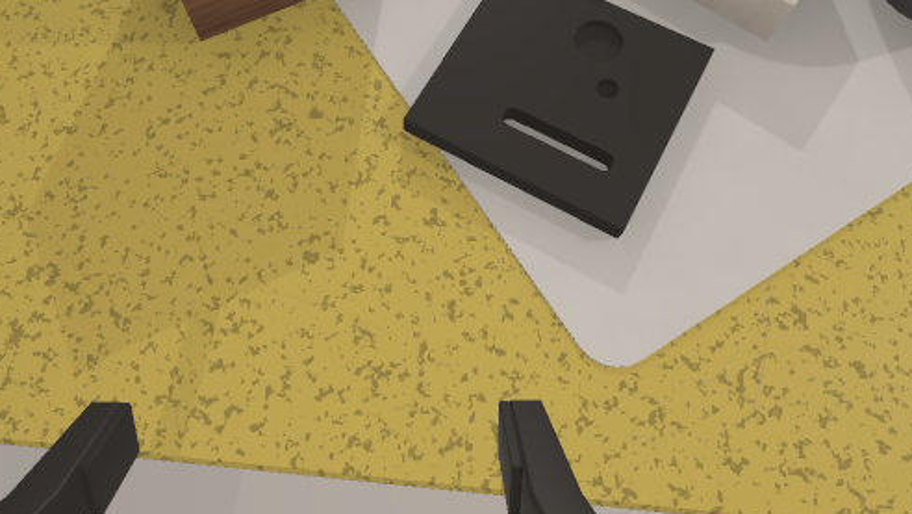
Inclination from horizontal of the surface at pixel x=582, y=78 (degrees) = 0
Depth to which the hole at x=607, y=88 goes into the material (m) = 0.004
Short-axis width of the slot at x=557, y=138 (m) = 0.009
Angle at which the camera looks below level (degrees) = 71
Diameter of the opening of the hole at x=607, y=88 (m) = 0.010
